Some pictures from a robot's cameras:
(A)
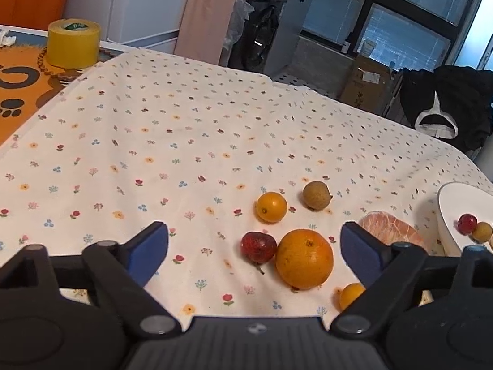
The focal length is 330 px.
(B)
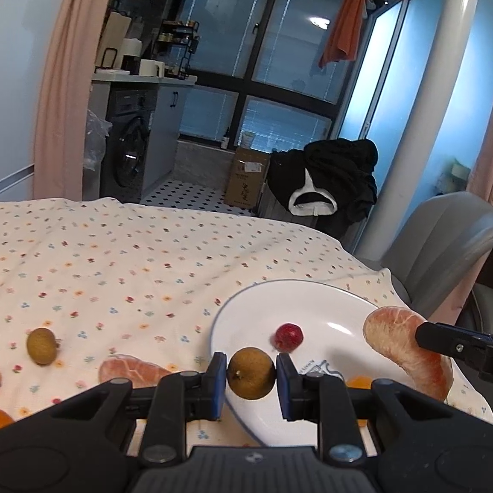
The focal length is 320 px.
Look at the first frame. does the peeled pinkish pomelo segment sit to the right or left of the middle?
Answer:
Right
